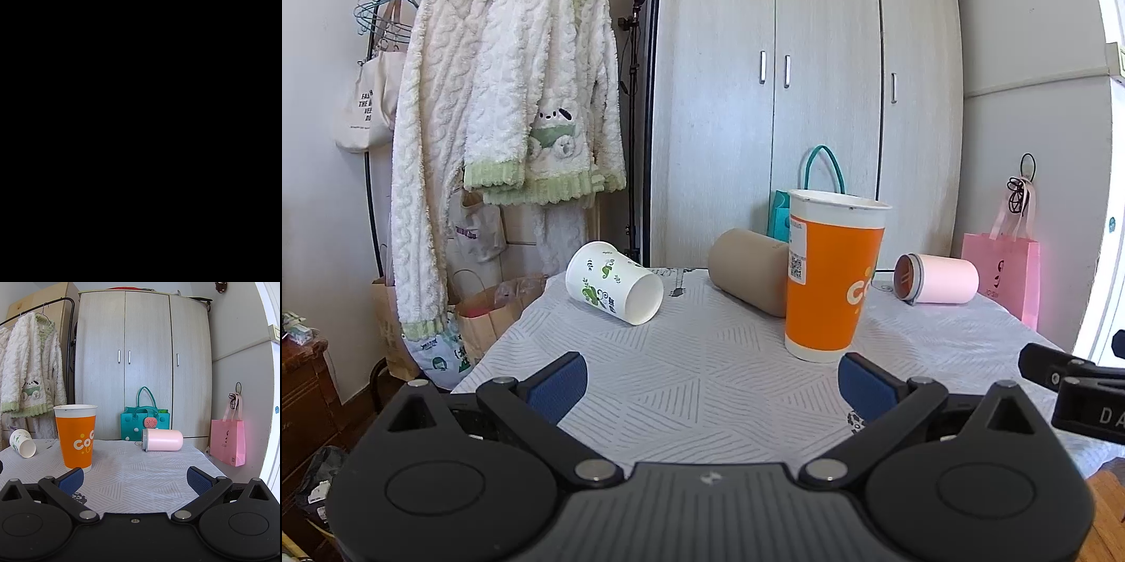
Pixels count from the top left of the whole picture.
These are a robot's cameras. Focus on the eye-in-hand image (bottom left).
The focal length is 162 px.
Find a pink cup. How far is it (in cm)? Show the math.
Location: (162, 439)
Edge pixels: (141, 440), (183, 440)
Span in pixels = 183 - 141 = 42 px
True span: about 11.6 cm
Depth = focal length * true span / span in pixels = 162 * 11.6 / 42 = 44.7 cm
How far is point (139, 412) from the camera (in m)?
1.022
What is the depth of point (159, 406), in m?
1.138
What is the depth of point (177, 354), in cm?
106.4
